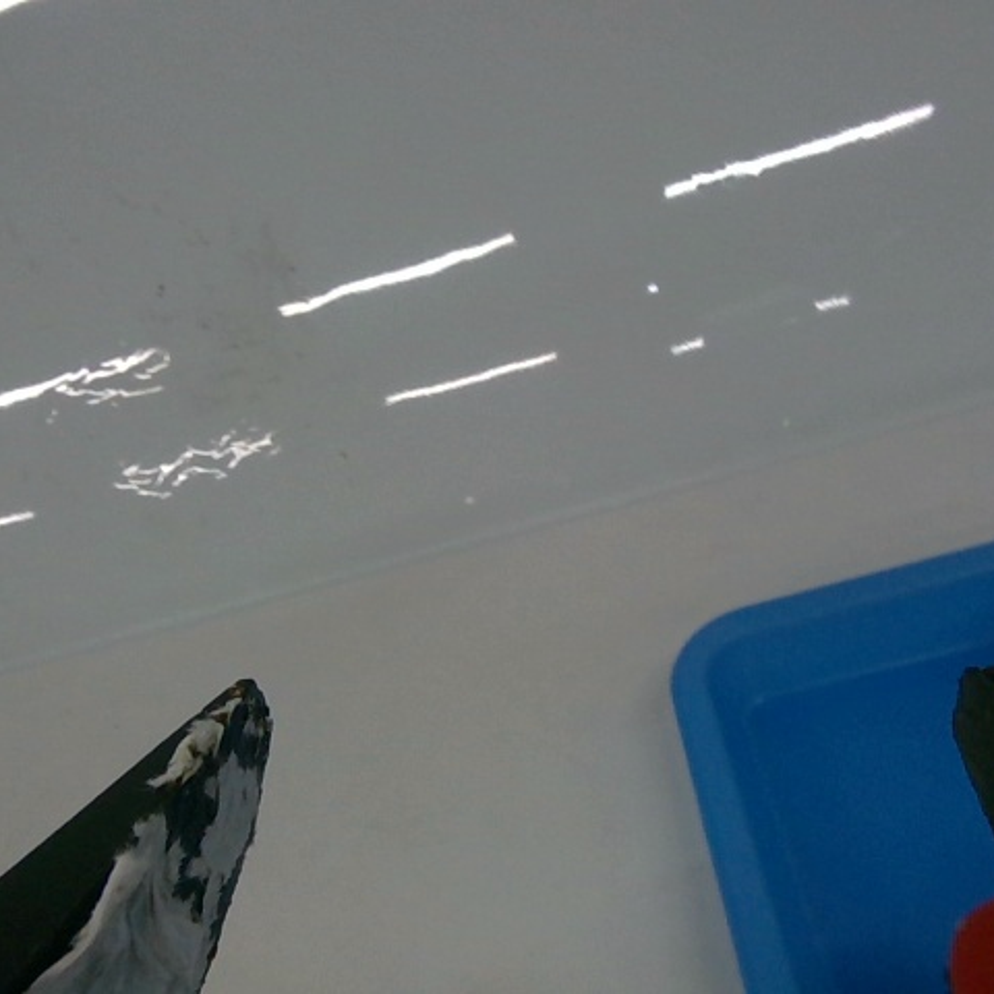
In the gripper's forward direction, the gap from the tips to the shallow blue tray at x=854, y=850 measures 10 cm.
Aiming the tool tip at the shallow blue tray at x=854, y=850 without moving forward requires 9 cm to the right and 16 cm down.
